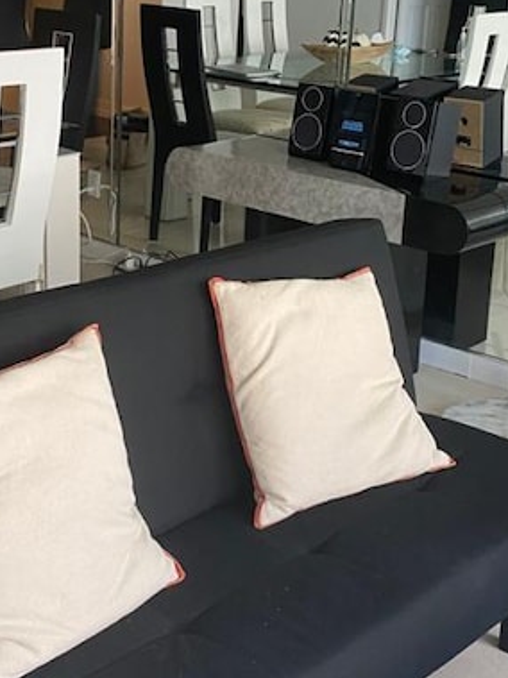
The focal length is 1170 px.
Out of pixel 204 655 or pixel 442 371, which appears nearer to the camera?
pixel 204 655

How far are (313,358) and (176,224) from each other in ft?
9.49

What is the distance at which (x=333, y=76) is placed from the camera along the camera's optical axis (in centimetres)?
402

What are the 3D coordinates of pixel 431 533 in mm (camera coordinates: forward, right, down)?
(2098, 307, 335)

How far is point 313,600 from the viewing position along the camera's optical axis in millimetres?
1886

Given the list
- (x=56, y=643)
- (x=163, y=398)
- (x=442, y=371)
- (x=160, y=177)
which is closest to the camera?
(x=56, y=643)

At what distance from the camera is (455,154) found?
348 centimetres

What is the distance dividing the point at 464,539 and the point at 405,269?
1675mm

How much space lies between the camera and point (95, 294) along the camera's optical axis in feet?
6.59

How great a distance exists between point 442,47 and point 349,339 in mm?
1819

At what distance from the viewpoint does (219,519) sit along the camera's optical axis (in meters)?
2.14

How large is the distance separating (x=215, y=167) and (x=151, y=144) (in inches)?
41.0

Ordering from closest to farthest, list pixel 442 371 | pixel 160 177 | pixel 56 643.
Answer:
1. pixel 56 643
2. pixel 442 371
3. pixel 160 177

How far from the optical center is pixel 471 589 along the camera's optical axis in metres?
2.03

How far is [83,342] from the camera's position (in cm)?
187

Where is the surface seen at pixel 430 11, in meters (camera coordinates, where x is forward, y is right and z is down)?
(3.73, 0.57, -1.05)

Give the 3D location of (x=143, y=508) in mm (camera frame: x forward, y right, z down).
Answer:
(2054, -192, 292)

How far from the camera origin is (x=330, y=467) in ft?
7.12

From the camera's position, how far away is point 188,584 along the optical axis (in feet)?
6.33

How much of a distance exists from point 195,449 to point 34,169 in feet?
4.62

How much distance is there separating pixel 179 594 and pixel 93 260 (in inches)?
121

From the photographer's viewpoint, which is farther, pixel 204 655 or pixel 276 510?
pixel 276 510

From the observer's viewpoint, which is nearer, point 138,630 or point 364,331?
point 138,630
